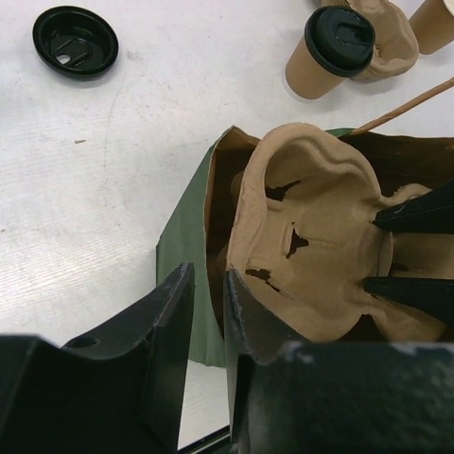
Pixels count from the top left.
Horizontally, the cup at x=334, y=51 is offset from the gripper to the right.
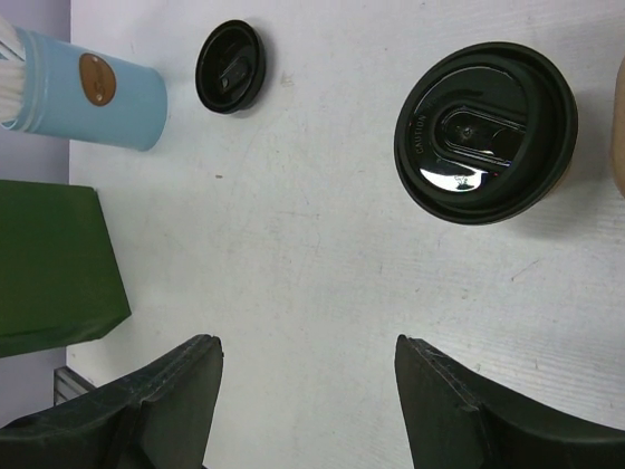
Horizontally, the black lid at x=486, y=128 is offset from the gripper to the right.
